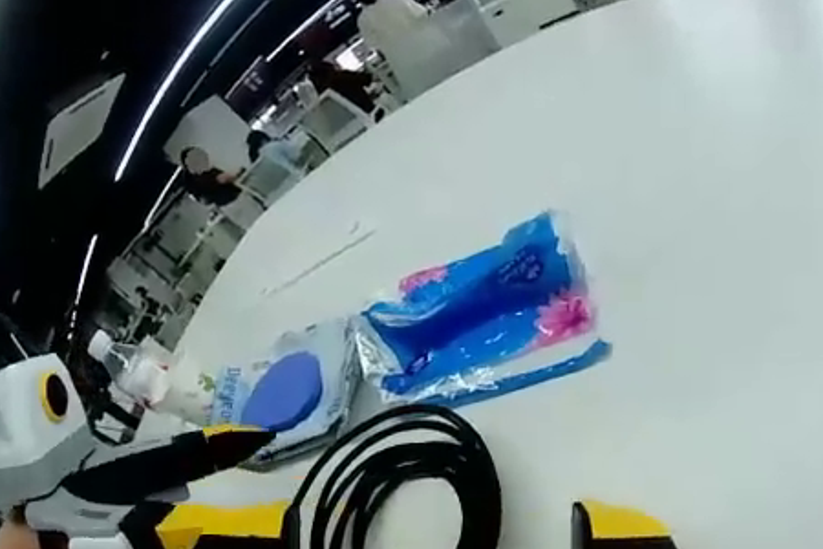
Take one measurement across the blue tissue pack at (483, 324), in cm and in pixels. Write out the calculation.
Actual size ≈ 13.5 cm
Edge pixels: (367, 375), (585, 281)
Size in pixels = √((585 - 367)² + (375 - 281)²) = 237 px
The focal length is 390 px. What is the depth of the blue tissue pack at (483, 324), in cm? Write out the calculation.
Distance = focal length · actual size / size in pixels = 390 · 13.5 / 237 = 22.2 cm
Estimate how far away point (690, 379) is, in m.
0.130
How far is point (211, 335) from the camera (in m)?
0.640
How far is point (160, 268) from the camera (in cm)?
456.8
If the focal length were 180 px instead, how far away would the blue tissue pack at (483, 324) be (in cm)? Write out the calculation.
Distance = focal length · actual size / size in pixels = 180 · 13.5 / 237 = 10.3 cm
